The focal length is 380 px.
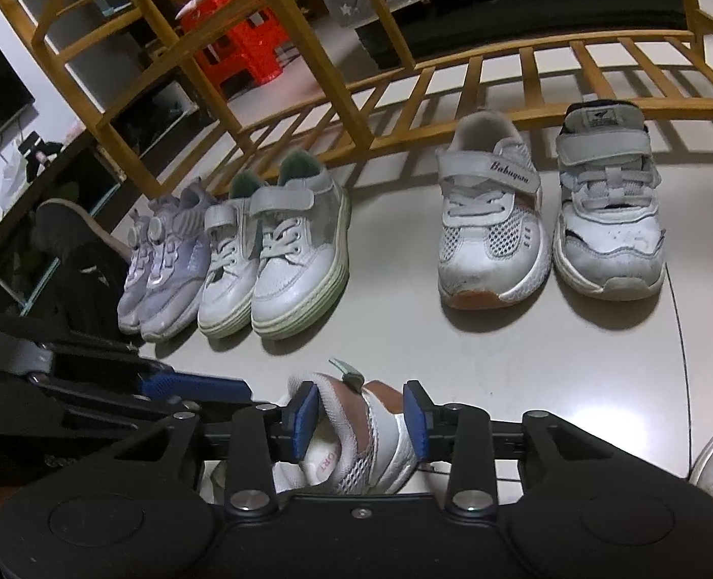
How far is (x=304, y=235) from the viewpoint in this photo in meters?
0.308

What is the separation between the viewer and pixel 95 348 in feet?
0.504

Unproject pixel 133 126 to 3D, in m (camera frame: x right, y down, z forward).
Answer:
(-0.764, -0.565, 1.052)

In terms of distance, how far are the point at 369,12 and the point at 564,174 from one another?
21.44 inches

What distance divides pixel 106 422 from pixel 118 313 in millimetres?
391

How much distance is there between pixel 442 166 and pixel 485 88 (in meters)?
0.304

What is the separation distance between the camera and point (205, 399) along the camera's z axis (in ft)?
0.512

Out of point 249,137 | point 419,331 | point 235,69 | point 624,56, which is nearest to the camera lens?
point 419,331

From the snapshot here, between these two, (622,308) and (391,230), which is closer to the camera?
(622,308)

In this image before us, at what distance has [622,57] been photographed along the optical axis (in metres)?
0.351

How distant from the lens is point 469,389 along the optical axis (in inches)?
8.16

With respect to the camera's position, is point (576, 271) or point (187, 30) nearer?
point (576, 271)

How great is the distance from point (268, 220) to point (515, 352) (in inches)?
8.79

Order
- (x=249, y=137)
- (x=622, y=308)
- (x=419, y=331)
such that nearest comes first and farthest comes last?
(x=622, y=308) < (x=419, y=331) < (x=249, y=137)

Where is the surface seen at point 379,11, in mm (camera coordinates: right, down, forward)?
(28, -367, 402)

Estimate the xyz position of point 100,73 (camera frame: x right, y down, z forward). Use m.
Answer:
(-1.150, -0.981, 1.212)

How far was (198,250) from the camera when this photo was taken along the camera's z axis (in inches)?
16.00

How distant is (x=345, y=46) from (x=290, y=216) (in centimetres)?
105.3

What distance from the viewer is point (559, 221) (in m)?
0.214

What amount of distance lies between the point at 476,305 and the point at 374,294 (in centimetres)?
9.4

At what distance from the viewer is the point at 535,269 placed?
21.1 centimetres

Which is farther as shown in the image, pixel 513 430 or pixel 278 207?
pixel 278 207

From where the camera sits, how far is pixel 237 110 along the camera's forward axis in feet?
3.711
